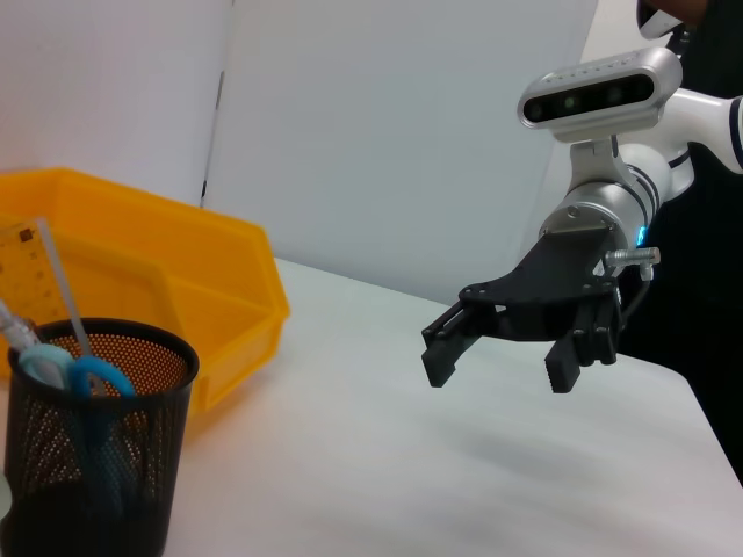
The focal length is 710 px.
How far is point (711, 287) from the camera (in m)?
1.058
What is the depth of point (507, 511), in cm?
46.6
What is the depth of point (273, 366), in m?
0.593
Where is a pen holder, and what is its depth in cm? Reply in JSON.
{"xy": [91, 463], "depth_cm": 31.1}
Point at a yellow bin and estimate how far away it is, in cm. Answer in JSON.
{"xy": [184, 269], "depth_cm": 56.1}
